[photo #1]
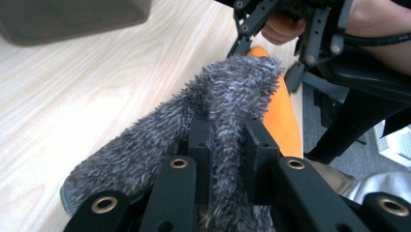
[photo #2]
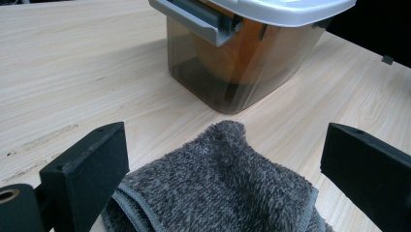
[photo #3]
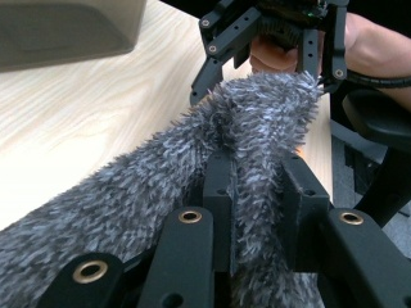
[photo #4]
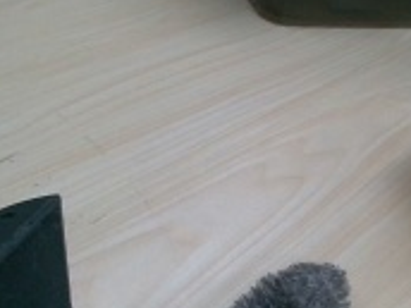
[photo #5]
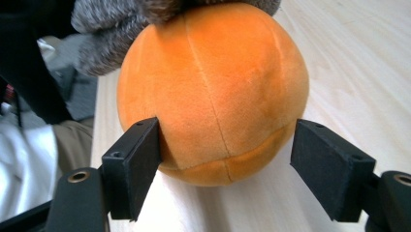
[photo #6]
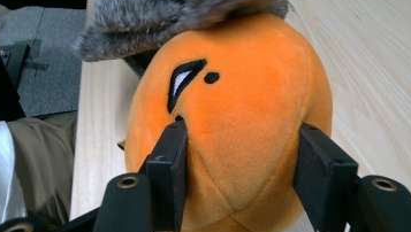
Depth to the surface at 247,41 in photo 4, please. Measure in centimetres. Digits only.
40.8
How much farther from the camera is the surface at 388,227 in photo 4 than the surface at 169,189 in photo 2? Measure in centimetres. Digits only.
12.3
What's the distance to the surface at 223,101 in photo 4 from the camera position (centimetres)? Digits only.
34.5
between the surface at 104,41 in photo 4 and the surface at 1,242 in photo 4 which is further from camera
surface at 104,41 in photo 4
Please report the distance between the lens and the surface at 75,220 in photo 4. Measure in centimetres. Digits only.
25.8
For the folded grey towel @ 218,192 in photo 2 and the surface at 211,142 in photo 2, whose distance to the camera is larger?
surface at 211,142 in photo 2
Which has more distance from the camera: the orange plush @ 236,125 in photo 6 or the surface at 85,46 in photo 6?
surface at 85,46 in photo 6
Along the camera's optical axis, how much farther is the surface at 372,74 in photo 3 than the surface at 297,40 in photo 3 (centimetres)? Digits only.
12.0
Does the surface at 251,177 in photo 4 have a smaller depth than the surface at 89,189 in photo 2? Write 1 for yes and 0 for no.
0
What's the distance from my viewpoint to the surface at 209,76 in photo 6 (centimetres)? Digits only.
9.5
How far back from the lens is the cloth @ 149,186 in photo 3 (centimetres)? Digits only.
10.2
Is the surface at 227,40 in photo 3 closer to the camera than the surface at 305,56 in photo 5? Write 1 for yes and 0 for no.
1
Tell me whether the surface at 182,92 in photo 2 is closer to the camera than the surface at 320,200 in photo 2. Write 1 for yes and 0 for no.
0
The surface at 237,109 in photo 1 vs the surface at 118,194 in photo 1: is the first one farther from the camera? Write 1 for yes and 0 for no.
1
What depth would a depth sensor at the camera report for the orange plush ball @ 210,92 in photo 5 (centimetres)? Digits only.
10.0
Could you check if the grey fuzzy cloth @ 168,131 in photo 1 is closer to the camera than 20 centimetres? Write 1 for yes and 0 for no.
1
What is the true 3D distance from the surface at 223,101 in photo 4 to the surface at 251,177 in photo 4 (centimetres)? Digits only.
7.2
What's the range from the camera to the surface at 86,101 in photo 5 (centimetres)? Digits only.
116.3
